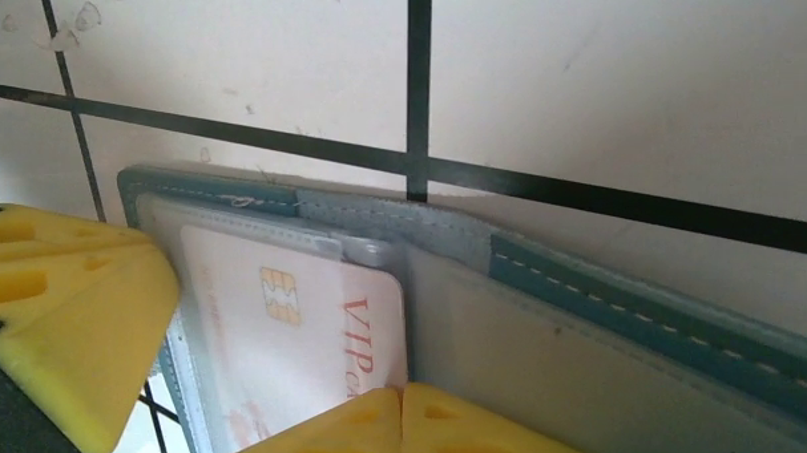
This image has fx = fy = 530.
### how far left or right do the fingers have to go to be in line with the pale credit card at [302, 327]
Use centimetres.
Left: 1.9 cm

### how far forward along the gripper's axis is the pale credit card at [302, 327] relative to the finger tips
Use centimetres.
1.6 cm

### From the gripper's perspective, how far above or below its aim is the pale credit card at [302, 327]? Use centimetres.
Up: 0.7 cm

